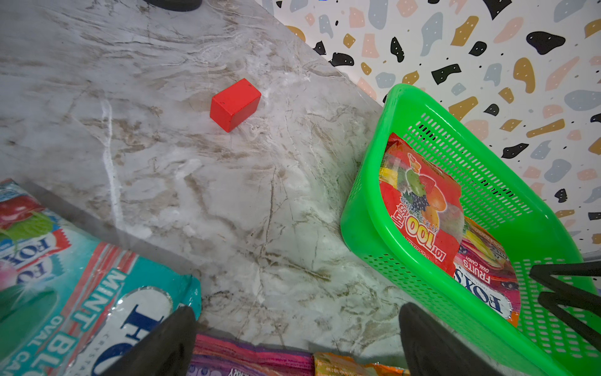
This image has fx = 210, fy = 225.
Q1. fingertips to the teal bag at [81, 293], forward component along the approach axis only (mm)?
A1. 26 mm.

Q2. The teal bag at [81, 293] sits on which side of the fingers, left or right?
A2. Left.

